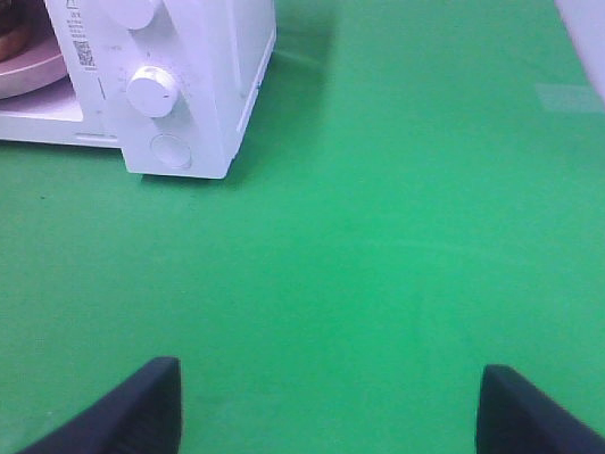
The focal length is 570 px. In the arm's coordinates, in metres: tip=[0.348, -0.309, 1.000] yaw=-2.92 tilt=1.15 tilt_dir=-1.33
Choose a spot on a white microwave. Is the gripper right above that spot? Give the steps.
White microwave: at (188, 81)
Where the gripper would land: below the picture
Error right in the picture ~ -0.117 m
Error up in the picture ~ 0.354 m
Picture right, in the arm's axes = (cos(yaw), sin(yaw)) = (cos(-2.92), sin(-2.92)) = (-0.976, -0.220)
Picture up, in the arm's axes = (-sin(yaw), cos(yaw)) = (0.220, -0.976)
Move = error right * picture right + error up * picture up = -0.117 * (-0.976, -0.220) + 0.354 * (0.220, -0.976) = (0.192, -0.320) m
Target = tip + move = (0.348, -0.309) + (0.192, -0.320) = (0.540, -0.629) m
Length of the move = sqrt(0.192**2 + (-0.320)**2) = 0.373 m
Lined up (within 0.02 m)? 0.373 >= 0.02, so no
